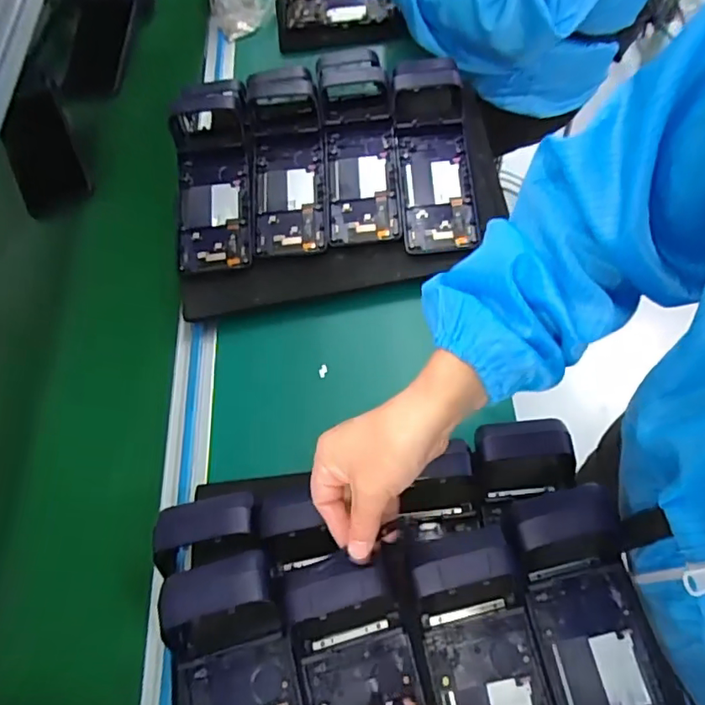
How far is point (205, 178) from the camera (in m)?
0.590
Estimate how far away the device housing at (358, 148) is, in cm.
62.2
